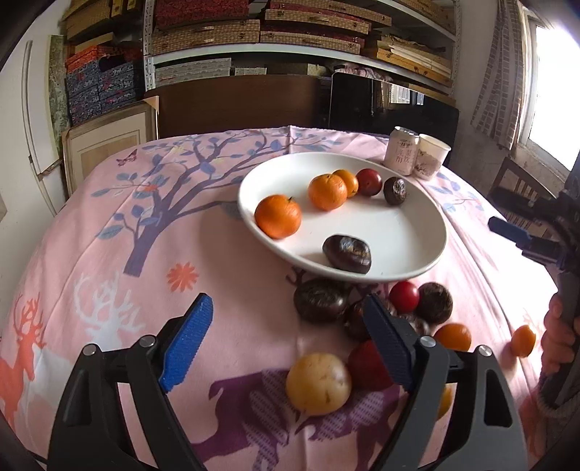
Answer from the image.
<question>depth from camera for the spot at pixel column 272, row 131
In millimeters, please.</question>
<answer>About 501 mm.</answer>
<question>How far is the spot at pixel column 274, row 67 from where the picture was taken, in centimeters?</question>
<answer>About 97 cm.</answer>
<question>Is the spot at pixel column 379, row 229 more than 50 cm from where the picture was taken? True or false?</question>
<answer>False.</answer>
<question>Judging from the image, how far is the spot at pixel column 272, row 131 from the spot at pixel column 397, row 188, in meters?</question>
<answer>About 0.35 m.</answer>
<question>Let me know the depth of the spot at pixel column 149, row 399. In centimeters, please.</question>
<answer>About 4 cm.</answer>
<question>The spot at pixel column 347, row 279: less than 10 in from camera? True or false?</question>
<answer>True.</answer>
